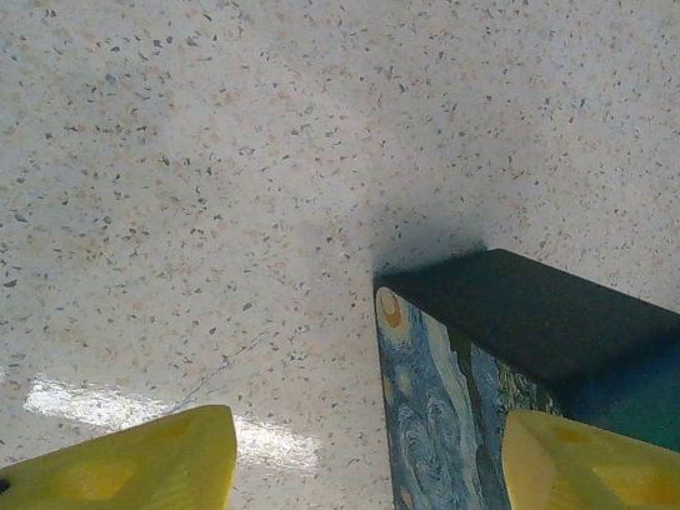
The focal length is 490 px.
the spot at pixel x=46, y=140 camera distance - 7 in
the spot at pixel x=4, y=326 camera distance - 8 in
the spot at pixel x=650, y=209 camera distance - 13 in
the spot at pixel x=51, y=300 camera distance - 8 in
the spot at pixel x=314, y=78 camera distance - 8 in
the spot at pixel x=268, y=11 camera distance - 8 in
